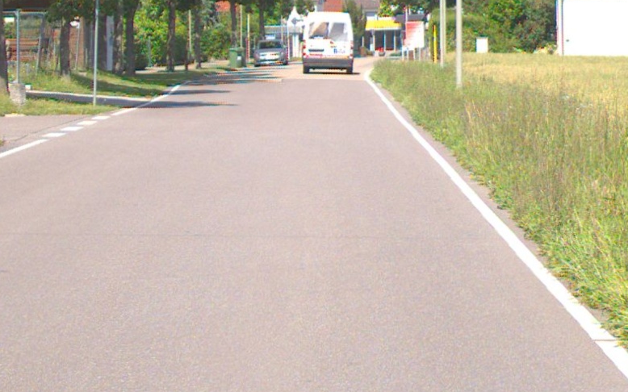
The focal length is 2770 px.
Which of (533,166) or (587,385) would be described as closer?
(587,385)

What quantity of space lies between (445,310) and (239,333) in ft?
5.50

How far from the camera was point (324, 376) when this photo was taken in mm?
12617

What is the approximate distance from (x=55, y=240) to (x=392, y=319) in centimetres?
616

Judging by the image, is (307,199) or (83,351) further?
(307,199)

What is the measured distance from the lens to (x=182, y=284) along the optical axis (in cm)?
1722

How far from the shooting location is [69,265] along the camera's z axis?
18.5 metres

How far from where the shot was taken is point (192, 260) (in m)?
19.2

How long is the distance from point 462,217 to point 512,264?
487cm

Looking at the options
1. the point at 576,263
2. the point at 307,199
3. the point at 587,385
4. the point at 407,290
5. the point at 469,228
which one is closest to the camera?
the point at 587,385

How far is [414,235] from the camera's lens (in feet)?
69.3

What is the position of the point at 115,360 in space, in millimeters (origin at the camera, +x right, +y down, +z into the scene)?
(-951, 777, 13270)

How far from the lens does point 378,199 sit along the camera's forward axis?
85.3ft

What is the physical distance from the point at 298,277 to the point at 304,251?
2320 millimetres

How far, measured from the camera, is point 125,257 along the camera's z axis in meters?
19.3

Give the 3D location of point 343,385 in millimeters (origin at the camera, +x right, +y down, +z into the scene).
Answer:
(131, 834, 12288)

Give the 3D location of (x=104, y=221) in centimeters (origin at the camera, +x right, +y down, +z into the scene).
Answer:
(-173, 21, 2288)

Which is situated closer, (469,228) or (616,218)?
(616,218)

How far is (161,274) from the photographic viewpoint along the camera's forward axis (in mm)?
17896

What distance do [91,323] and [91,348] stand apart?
4.51 feet

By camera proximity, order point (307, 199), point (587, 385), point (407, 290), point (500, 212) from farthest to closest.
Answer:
point (307, 199) > point (500, 212) > point (407, 290) > point (587, 385)

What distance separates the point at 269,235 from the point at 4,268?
3.22 metres

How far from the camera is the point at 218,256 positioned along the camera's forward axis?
63.6ft
